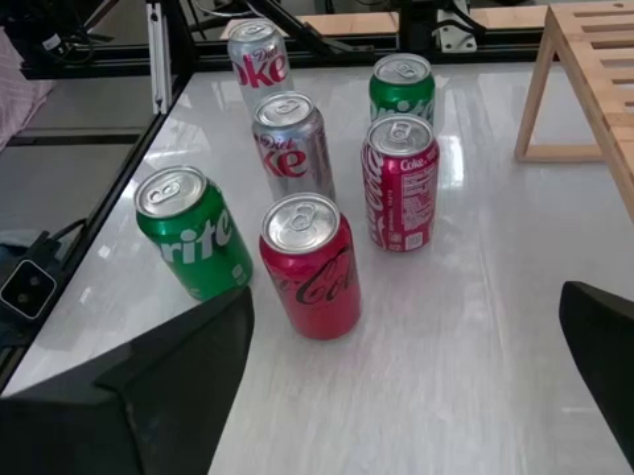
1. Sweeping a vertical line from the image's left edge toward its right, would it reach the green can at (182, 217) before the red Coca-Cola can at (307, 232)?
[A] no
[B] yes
[B]
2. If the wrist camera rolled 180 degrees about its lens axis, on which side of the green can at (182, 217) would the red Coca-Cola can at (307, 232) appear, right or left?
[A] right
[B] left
[B]
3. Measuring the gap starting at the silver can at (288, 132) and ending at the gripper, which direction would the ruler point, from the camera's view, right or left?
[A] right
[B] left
[A]
